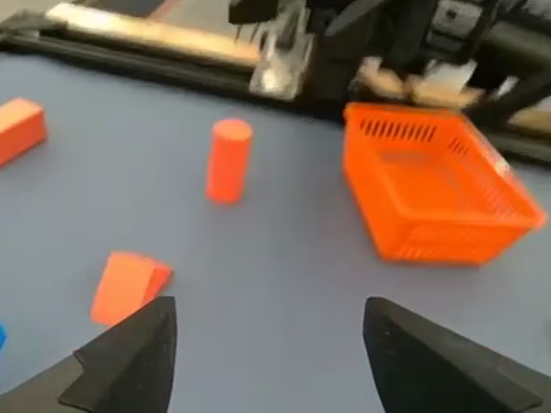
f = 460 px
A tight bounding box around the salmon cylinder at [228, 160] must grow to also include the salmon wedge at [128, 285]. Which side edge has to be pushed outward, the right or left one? left
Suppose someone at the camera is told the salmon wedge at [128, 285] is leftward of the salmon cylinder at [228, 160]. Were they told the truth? yes
